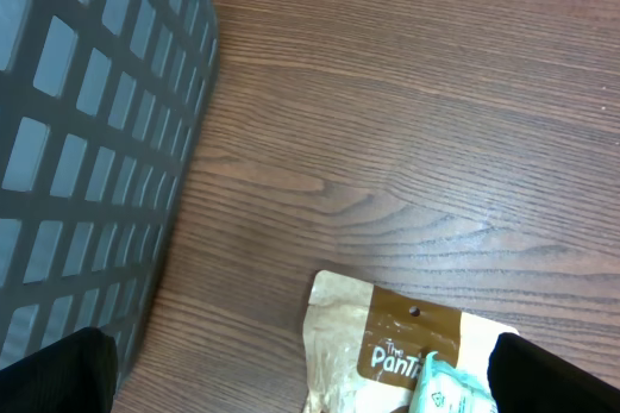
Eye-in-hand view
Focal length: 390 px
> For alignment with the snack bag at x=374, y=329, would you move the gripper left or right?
Right.
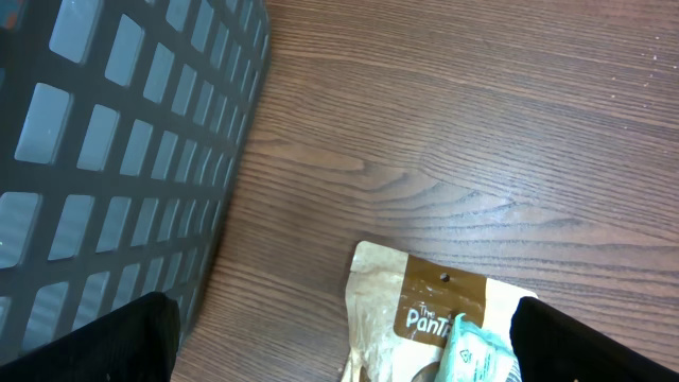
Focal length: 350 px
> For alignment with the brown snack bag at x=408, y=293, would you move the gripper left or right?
Right.
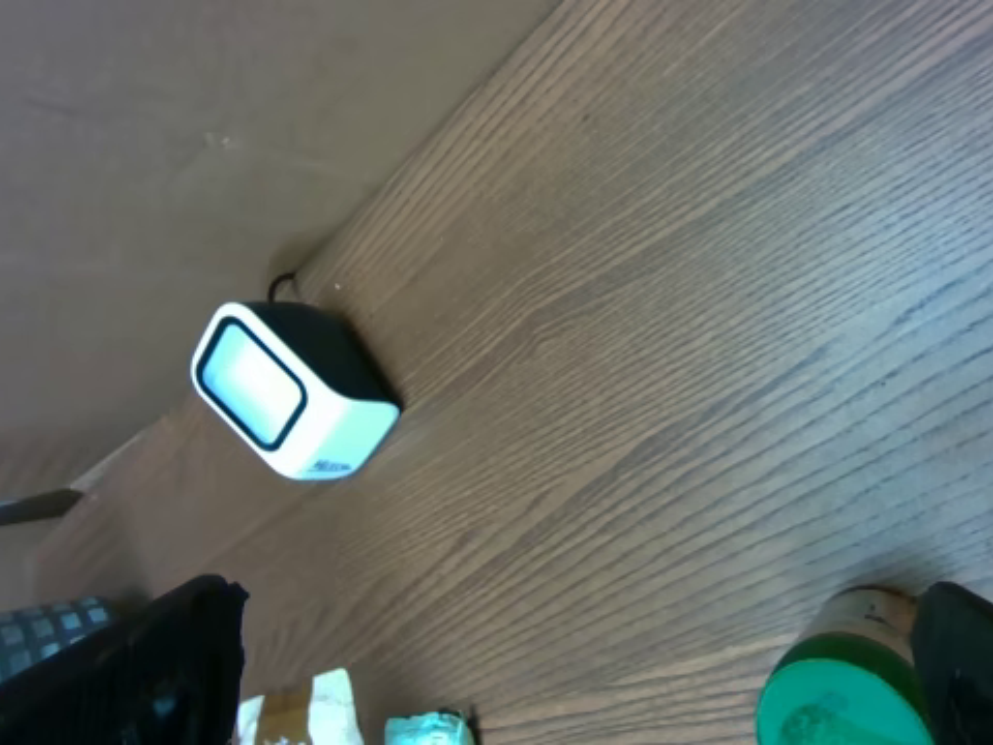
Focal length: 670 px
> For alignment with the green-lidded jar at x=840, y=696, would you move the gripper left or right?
Right.
